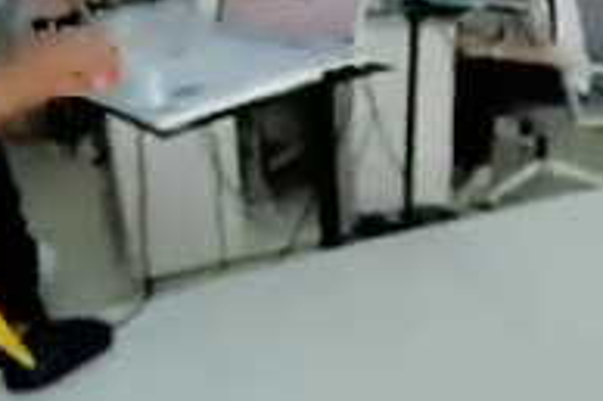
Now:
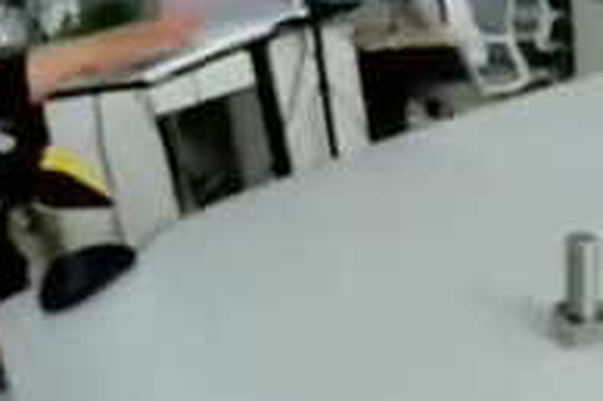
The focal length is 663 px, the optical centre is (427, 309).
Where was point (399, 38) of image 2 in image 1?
[503, 49]
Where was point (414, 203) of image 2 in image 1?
[427, 342]
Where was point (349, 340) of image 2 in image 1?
out of view
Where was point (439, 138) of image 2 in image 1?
[490, 232]
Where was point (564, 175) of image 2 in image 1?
out of view
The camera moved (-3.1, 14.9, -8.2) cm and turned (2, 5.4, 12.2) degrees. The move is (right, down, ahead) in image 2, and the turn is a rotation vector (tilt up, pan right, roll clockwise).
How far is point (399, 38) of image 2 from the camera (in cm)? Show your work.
Same point in image 1: (503, 49)
Lens distortion: too large to triangulate
Depth by eye ≈ 225.7 cm
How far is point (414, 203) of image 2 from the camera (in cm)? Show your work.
Same point in image 1: (427, 342)
Lens distortion: small
Corrected for the turn = (427, 342) rotated by (-2, -5.4, -12.2) degrees = (374, 371)
Parallax in y = 371 − 203 = 168 px
Pixels from centre = 371 − 309 = 62 px
Depth = (focal length × move down − pixels from centre × move ahead) ÷ parallax = (663 × 14.9 − 62 × (-8.2)) ÷ 168 = (9878.7 − (-508.4)) ÷ 168 = 10387.1 ÷ 168 = 61.8 cm
